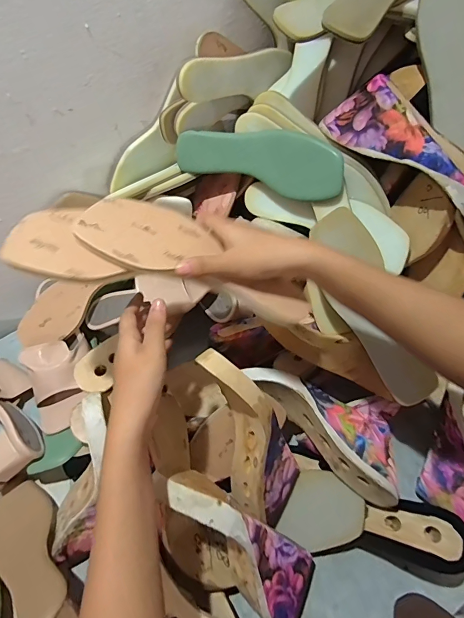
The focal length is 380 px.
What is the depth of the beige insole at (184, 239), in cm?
38.3
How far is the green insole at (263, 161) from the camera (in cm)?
51.5
